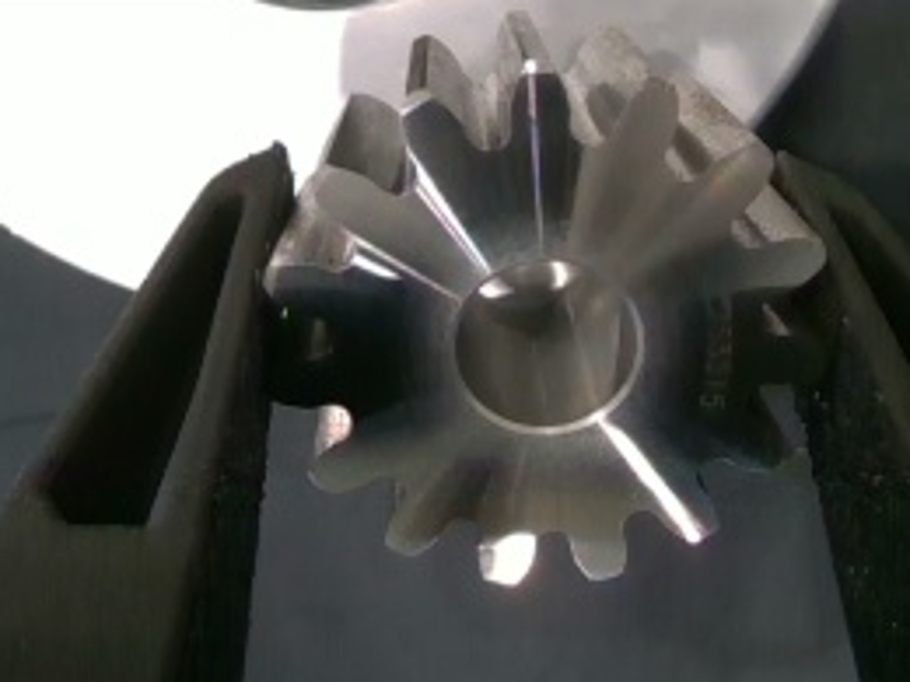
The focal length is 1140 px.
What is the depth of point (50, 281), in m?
0.170
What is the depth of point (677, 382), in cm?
10.2
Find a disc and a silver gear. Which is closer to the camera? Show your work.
Disc: at (61, 57), depth: about 15.6 cm
Silver gear: at (544, 232), depth: about 10.0 cm
Comparison: 10.0 < 15.6
Closer to the camera: silver gear
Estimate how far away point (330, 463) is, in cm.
10.5
